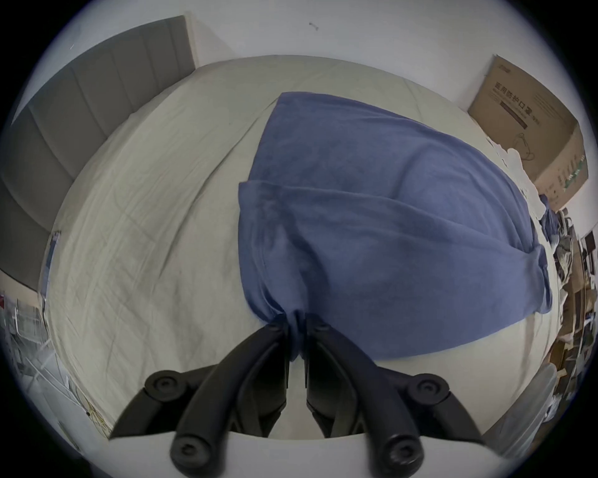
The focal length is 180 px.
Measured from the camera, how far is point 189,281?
0.397 feet

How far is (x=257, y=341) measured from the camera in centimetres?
7.5

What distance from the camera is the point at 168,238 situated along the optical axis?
0.134 metres

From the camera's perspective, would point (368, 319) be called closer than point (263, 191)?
Yes

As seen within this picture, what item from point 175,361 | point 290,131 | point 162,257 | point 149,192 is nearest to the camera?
point 175,361

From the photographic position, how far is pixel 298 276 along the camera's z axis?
0.123 meters

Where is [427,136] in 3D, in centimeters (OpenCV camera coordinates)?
(22.5, -18.1, 22.4)

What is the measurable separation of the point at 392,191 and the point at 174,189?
23.2 cm

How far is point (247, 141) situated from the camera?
19.0 centimetres

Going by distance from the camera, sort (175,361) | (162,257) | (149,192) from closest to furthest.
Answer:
1. (175,361)
2. (162,257)
3. (149,192)

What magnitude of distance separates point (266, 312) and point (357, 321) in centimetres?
6.6

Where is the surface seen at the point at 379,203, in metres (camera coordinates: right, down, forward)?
(0.073, -0.033, 0.151)

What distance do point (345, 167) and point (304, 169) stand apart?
1.75 inches

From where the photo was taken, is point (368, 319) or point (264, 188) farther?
point (264, 188)

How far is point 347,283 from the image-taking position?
0.126 m

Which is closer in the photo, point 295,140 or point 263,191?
point 263,191

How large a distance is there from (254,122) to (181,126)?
0.137 metres

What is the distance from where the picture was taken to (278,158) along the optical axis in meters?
0.177

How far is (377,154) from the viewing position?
0.188m

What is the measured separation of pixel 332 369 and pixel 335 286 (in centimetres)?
6.9

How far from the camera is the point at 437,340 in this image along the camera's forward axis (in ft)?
0.355

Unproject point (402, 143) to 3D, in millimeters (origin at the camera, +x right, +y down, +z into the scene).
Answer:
(149, -139, 205)

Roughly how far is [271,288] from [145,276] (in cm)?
11.9
